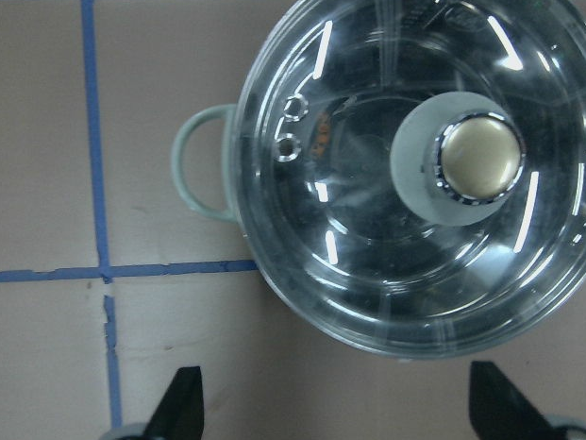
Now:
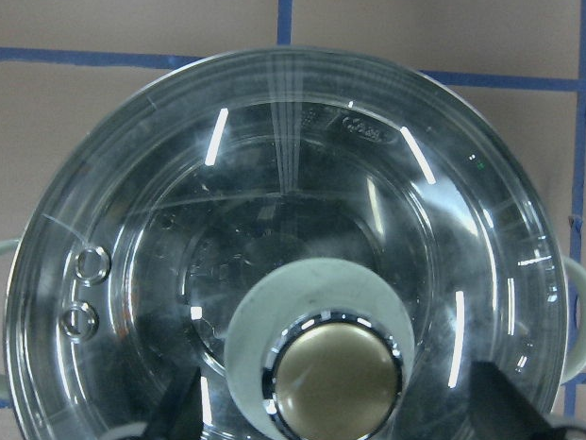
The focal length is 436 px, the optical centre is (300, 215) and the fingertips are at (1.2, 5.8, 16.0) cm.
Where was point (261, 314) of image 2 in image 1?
[418, 130]
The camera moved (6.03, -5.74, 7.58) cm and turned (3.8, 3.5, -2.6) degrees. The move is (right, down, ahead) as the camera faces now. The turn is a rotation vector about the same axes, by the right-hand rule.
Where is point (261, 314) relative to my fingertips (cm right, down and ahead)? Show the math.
Same point in image 1: (418, 130)
Lens distortion: small
With the camera's turn undone = (418, 130) rotated by (-3.8, -3.5, 2.6) degrees = (392, 165)
Shift in y = 165 - 314 = -149 px
Pixels from centre = 165 - 215 = -50 px
Depth = (focal length * move down - pixels from centre * move ahead) / shift = (436 * (-5.74) - (-50) * 7.58) / (-149) = (-2502.64 - (-379)) / (-149) = -2123.64 / (-149) = 14.3 cm
Right of the camera = (x - centre x) * depth / focal length = (261 - 300) * 14.3 / 436 = -1.3 cm
Down from the camera = (y - centre y) * depth / focal length = (314 - 215) * 14.3 / 436 = 3.2 cm
Offset = (right, down, depth) - fingertips = (-1.3, 3.2, 14.3) - (1.2, 5.8, 16.0) = (-2.5, -2.6, -1.7) cm
Between the fingers? no
